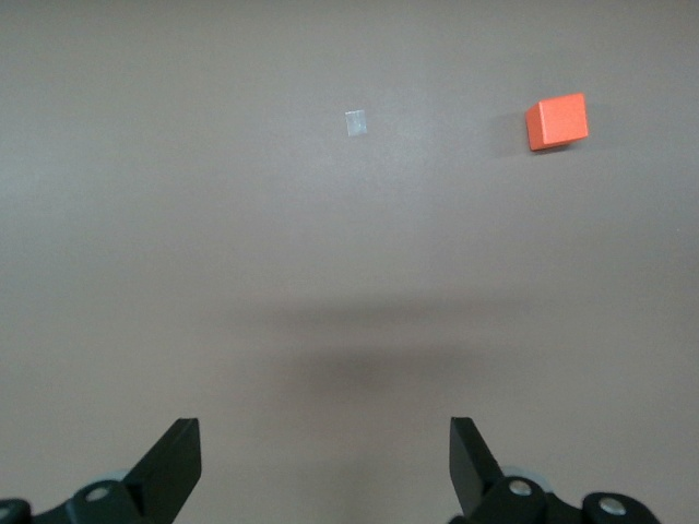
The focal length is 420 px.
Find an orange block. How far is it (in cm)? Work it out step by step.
Pixel: (557, 120)
Opposite edges: (552, 98), (561, 144)
Span in the image = √((561 - 552)² + (144 - 98)²) = 47 px
True span ≈ 5.3 cm
Depth = focal length × true span / span in the image = 420 × 5.3 / 47 = 47.4 cm
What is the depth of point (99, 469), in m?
0.632
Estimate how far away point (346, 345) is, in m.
0.574
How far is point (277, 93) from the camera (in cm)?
53.7
